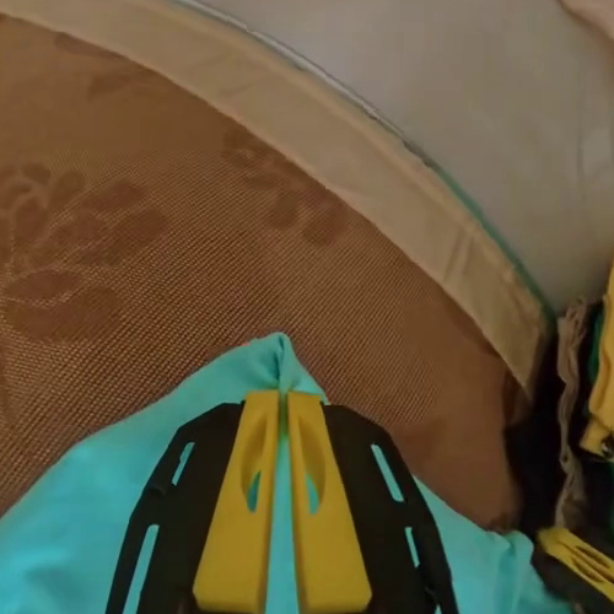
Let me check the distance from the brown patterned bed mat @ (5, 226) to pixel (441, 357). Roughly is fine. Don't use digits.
Thirty-six centimetres.
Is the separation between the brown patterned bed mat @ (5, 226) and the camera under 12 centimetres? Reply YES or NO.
NO.
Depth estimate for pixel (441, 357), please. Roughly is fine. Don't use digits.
Thirty centimetres.
